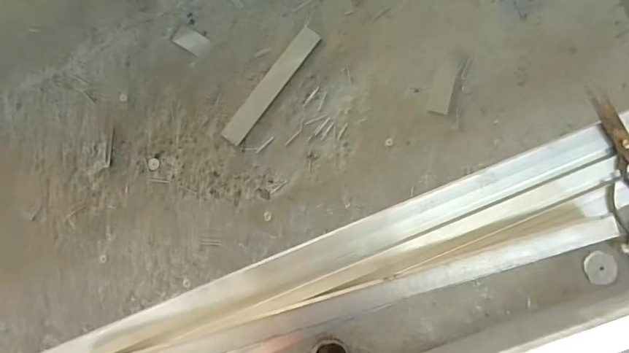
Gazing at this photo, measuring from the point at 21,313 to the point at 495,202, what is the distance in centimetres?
103.7

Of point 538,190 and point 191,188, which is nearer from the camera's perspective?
point 538,190

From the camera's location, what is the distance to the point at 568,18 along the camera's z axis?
104.1cm

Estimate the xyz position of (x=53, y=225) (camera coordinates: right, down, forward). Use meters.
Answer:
(-0.614, 0.116, 1.046)

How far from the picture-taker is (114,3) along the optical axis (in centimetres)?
114.3

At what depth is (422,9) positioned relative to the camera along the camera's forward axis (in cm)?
109.0

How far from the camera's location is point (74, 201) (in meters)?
1.058

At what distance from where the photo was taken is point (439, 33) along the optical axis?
3.525 feet

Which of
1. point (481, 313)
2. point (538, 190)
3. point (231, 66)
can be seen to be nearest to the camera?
point (538, 190)

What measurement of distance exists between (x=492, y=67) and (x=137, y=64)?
0.862m

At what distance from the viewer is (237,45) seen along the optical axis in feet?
3.572

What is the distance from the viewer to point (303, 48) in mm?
1081

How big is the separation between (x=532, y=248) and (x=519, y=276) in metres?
0.562

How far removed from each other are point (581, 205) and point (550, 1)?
739mm

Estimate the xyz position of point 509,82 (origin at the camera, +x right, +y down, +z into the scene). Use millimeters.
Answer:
(452, -219, 1028)

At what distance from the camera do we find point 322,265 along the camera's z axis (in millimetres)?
517

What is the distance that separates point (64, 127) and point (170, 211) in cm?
34.0

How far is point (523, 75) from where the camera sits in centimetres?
102.6

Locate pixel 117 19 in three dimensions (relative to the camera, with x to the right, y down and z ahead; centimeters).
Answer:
(-50.6, -40.3, 113.9)

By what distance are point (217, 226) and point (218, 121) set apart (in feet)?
0.827

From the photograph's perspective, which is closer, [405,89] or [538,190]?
[538,190]

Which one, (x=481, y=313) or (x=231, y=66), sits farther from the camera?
(x=231, y=66)

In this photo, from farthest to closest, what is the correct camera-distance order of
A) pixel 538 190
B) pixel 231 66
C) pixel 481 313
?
pixel 231 66, pixel 481 313, pixel 538 190
